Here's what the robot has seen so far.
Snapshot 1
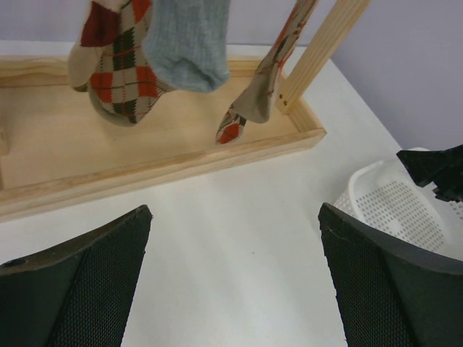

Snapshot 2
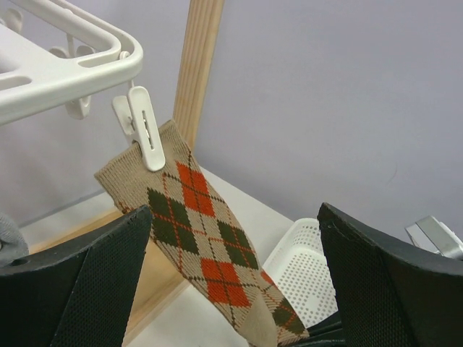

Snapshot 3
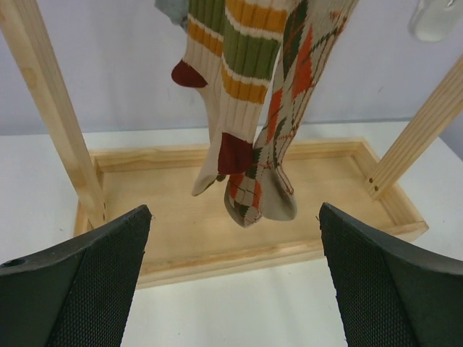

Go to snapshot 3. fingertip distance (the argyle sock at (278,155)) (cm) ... 9.7
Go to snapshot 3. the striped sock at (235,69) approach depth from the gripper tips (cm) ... 13.4
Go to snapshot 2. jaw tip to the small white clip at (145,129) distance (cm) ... 7.9
